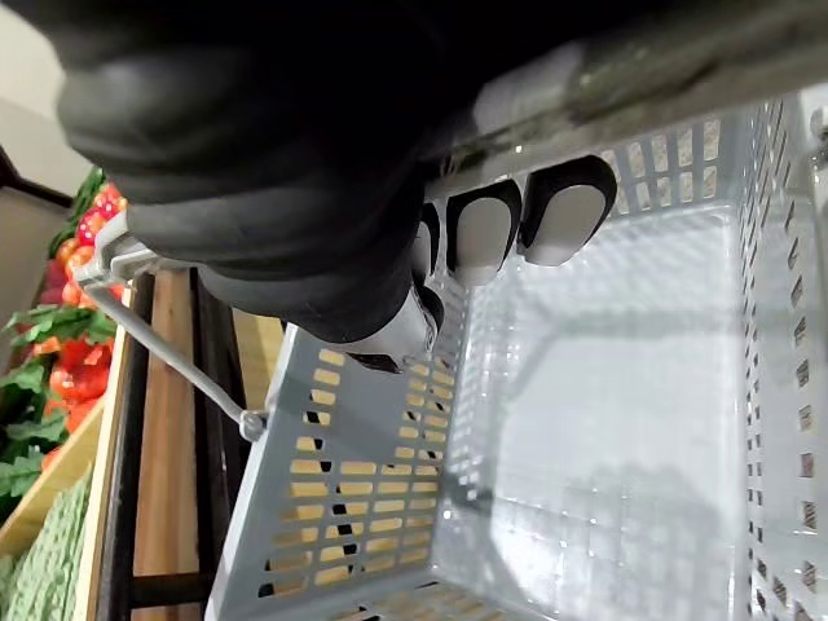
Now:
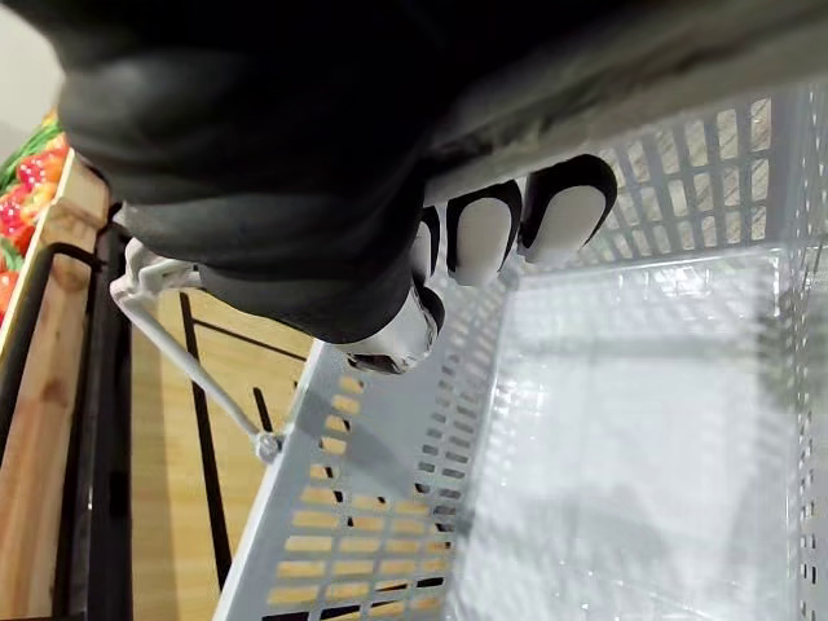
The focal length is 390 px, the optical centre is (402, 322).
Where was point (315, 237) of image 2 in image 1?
on the gripper
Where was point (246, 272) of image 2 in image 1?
on the gripper
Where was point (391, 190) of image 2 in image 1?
on the gripper
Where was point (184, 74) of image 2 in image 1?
on the gripper
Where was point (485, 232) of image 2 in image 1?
on the gripper
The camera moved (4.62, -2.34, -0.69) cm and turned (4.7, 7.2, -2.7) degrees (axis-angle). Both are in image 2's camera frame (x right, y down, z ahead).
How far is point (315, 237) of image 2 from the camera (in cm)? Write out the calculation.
In image 1: it moves with the camera, so can't triangulate
Depth by eye ≈ 5.9 cm
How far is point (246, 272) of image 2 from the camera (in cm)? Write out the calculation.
In image 1: it moves with the camera, so can't triangulate
Depth by eye ≈ 6.6 cm
